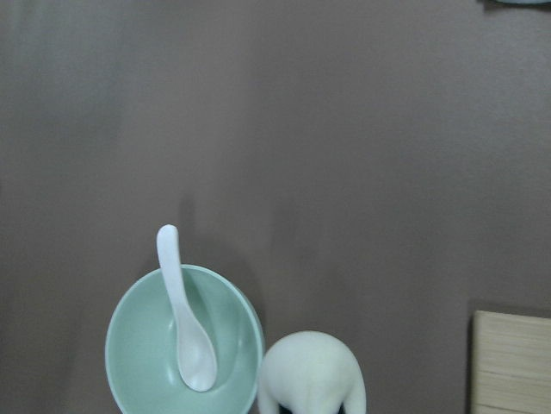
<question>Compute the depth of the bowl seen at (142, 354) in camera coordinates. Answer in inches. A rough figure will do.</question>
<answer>13 in.</answer>
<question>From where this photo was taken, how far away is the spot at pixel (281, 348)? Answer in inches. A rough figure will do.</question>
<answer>7 in.</answer>
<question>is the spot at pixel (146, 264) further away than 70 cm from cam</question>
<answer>No.</answer>
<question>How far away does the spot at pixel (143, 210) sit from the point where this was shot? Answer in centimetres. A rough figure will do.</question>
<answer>39 cm.</answer>
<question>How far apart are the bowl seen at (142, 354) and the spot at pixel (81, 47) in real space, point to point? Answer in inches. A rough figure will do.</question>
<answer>14 in.</answer>
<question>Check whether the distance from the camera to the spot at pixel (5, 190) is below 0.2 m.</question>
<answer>No.</answer>
